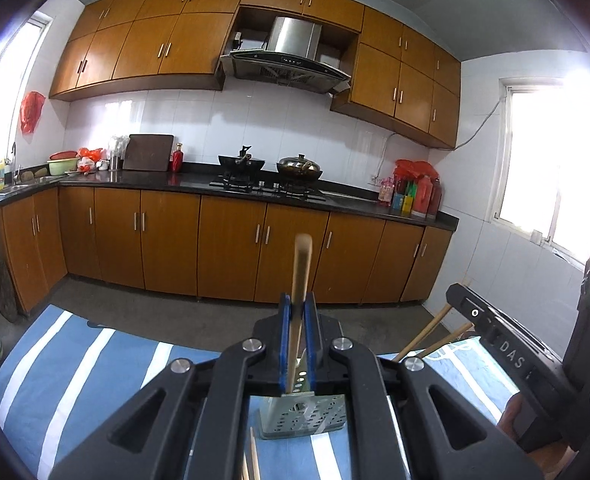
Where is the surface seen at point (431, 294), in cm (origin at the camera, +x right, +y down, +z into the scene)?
(124.7, 49.1, 181.4)

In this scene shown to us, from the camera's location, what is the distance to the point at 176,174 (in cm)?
146.4

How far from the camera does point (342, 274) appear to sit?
5.109 ft

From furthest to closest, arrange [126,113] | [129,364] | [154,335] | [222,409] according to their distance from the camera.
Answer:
[126,113]
[154,335]
[129,364]
[222,409]

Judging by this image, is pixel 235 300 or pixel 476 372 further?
pixel 235 300

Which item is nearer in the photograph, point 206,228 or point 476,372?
point 476,372

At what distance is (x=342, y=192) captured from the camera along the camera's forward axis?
6.336ft

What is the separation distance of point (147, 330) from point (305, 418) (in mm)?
1232

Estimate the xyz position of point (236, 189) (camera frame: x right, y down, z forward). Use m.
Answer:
(-0.333, -0.287, 1.281)

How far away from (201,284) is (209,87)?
1419mm

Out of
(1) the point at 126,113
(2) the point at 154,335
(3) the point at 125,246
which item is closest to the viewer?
(2) the point at 154,335

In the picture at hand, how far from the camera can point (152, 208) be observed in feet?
3.783

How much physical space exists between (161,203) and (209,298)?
72.5cm

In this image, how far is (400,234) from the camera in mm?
1540

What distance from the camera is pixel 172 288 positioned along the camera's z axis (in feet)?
4.437

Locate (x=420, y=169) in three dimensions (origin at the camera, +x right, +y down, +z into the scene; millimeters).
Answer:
(1127, -640, 1798)

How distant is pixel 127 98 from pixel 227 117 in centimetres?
96.8

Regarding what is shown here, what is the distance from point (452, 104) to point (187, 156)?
234.0cm

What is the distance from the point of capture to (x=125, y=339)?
0.322m

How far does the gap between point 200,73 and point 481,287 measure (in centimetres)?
246.0

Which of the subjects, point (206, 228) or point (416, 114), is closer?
point (206, 228)

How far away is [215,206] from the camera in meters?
1.236

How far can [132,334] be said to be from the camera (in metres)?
0.988
